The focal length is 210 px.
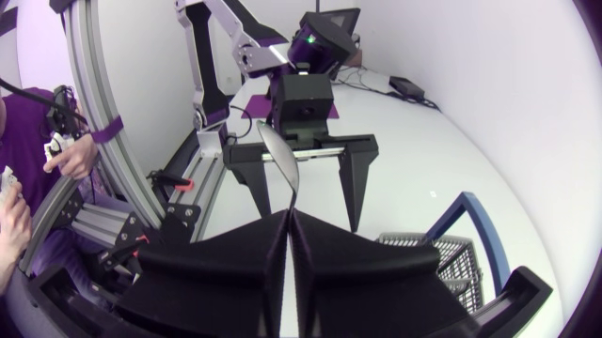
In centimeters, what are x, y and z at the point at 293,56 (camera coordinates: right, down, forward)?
(0.1, -11.2, 21.6)

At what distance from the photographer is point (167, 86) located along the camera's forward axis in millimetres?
1595

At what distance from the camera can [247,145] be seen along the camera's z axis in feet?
0.670

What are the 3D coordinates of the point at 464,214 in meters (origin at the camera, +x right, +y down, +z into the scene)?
(0.405, 0.133, 0.371)

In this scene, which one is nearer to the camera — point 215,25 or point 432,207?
point 432,207

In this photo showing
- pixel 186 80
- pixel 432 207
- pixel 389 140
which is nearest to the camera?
pixel 432 207

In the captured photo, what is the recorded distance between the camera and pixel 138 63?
1.156 meters

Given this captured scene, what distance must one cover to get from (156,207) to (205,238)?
13.0 cm

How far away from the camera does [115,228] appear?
0.294 m

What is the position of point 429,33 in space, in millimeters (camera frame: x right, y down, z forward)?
(734, -672, 824)

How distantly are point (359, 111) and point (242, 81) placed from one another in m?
2.446

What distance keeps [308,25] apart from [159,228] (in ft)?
1.063

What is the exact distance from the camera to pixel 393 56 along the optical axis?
1311 millimetres

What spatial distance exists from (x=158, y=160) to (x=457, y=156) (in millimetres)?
1963

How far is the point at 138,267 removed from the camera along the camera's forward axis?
9.53 inches

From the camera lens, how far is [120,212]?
32.9 centimetres

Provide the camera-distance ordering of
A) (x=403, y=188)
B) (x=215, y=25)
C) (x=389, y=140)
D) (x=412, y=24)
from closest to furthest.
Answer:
(x=403, y=188), (x=389, y=140), (x=412, y=24), (x=215, y=25)

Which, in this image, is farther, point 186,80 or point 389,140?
point 186,80

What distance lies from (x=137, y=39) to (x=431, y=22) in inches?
74.45

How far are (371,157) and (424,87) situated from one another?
1.088 meters

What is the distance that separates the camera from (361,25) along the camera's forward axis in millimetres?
1913

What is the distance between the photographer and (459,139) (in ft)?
2.122
